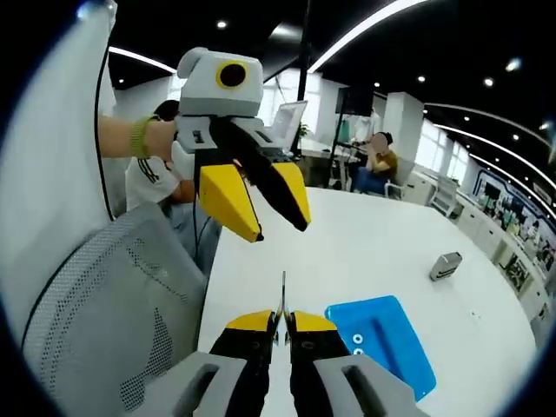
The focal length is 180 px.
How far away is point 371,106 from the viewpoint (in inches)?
54.20

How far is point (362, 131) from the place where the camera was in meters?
2.14

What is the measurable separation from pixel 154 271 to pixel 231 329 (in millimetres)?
173

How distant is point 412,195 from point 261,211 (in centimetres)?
315.7

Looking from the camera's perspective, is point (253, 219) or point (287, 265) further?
point (287, 265)

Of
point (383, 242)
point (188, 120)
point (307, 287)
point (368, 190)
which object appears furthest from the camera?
point (368, 190)

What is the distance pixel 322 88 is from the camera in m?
3.24

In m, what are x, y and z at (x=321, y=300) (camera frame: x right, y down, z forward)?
(0.067, 0.128, 0.273)

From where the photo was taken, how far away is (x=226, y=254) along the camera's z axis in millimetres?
337

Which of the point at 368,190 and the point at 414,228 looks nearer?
the point at 414,228

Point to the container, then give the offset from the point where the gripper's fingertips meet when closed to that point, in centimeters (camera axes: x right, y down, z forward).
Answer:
(382, 343), offset (14.8, 12.0, 7.1)

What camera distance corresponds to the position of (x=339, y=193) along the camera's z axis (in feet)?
2.41

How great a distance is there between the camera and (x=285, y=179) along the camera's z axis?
10.9 centimetres

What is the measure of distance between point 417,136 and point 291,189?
4.41m

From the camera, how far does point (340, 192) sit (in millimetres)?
743

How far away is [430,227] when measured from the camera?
59.7 cm

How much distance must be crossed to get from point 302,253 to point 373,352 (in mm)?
237

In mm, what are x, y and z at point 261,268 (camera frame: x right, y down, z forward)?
(-35, 84, 321)
